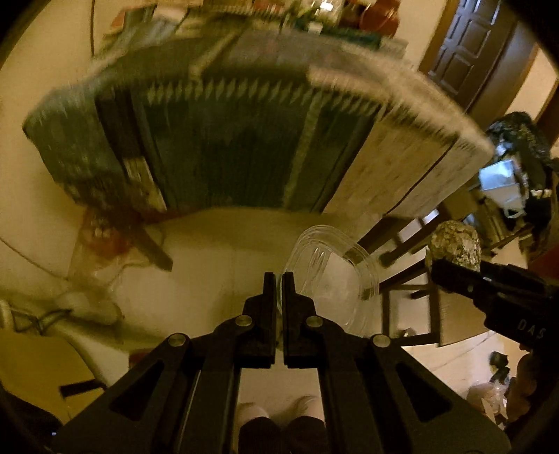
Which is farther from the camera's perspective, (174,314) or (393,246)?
(393,246)

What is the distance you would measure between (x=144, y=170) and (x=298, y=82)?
217 millimetres

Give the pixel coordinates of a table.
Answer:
[245, 140]

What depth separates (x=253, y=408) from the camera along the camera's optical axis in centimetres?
50.6

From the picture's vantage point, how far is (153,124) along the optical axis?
0.593ft

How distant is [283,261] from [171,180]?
1.977 feet

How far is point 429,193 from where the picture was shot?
305 mm

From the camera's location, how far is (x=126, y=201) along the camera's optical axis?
291mm

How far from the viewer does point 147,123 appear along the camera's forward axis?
17.9cm

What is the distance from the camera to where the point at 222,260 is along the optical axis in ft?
2.526

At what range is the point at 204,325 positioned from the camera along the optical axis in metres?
0.646

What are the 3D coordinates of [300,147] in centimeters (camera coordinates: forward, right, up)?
(22.9, 2.4, 8.7)

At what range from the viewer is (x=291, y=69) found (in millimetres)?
158

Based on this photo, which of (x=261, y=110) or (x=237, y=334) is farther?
(x=261, y=110)

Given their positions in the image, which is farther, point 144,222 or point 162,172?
point 144,222

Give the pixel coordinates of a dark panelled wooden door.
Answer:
(465, 45)

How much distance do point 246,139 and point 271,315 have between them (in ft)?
0.610

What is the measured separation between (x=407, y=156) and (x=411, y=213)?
16.9 centimetres

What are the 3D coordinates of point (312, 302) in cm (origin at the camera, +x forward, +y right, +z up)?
(9.7, 1.6, -3.7)
